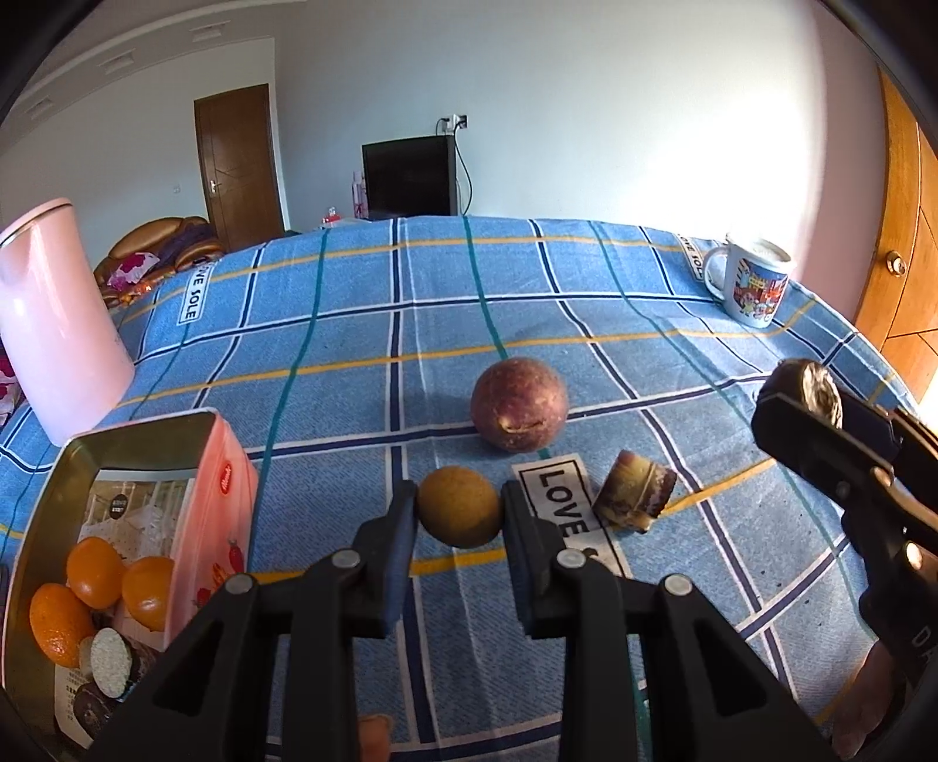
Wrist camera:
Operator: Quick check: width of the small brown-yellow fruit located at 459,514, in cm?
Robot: 2.6
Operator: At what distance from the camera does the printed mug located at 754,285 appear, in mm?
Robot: 289
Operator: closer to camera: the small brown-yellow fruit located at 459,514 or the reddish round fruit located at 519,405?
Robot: small brown-yellow fruit
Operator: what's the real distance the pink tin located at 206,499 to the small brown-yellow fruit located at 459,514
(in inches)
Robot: 4.1
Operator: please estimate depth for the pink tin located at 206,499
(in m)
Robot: 0.115
